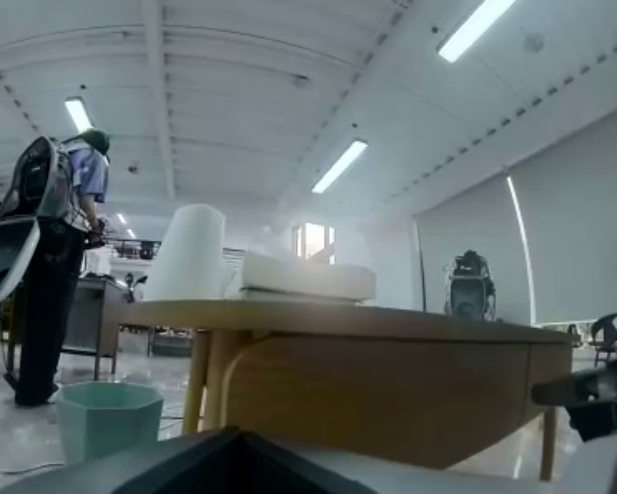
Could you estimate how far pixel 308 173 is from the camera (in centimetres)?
404.6

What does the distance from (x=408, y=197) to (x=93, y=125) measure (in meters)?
4.69

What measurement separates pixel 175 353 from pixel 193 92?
136.90 inches

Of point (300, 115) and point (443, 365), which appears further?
point (300, 115)

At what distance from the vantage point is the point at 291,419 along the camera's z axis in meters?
0.12

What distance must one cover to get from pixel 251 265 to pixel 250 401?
192mm

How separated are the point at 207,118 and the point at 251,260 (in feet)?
10.50

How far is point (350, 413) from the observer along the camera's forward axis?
5.18 inches

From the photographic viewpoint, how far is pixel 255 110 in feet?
9.34

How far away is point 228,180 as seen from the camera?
4080 millimetres

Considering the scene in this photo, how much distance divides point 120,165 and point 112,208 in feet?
3.91

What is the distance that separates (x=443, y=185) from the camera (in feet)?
12.88

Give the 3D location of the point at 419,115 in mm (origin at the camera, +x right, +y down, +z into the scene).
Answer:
(1350, -1567, 2988)

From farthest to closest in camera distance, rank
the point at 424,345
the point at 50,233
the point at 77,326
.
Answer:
the point at 77,326 > the point at 50,233 > the point at 424,345

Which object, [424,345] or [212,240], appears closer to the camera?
[424,345]

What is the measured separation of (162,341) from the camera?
3127 millimetres

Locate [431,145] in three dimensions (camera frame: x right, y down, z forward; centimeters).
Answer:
(168.8, -140.0, 347.2)

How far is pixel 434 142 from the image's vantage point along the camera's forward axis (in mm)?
3408

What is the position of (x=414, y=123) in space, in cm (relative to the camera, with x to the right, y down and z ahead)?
(133.1, -151.9, 312.1)

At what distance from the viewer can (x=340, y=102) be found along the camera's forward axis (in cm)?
283.7

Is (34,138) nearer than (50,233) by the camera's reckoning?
No

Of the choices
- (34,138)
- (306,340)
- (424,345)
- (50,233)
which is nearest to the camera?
(306,340)

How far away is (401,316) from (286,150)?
3704 mm
